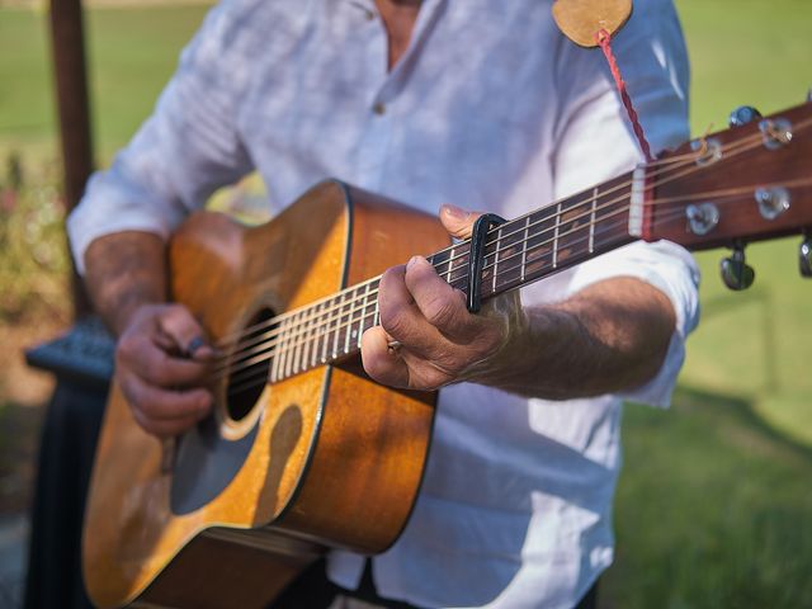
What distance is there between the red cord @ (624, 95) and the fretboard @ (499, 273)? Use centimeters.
Roughly 13.9 cm in a straight line.
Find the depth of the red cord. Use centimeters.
The red cord sits about 96.5 cm away.
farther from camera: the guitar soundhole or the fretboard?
The guitar soundhole sits farther back.
